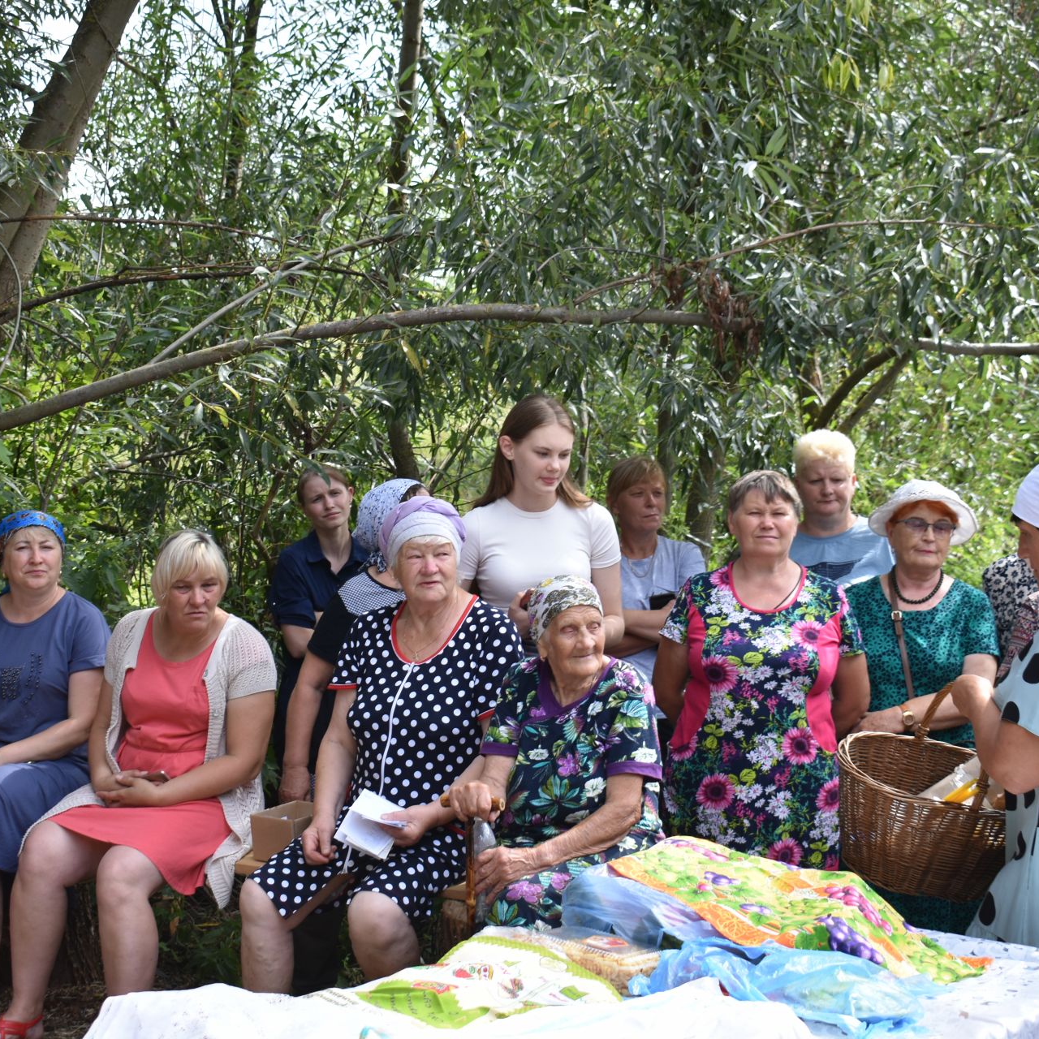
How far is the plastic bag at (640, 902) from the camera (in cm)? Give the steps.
Opposite edges: (563, 895), (720, 935)
Actual size ≈ 34.8 cm
Size in pixels = √((720 - 563)² + (935 - 895)²) = 162 px
Focal length ≈ 1360 px
Distance from the camera = focal length · actual size / size in pixels = 1360 · 34.8 / 162 = 292.1 cm
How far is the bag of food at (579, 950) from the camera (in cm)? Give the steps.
Opposite edges: (489, 926), (633, 977)
Actual size ≈ 32.1 cm
Size in pixels = √((633 - 489)² + (977 - 926)²) = 153 px
Distance from the camera = focal length · actual size / size in pixels = 1360 · 32.1 / 153 = 285.3 cm
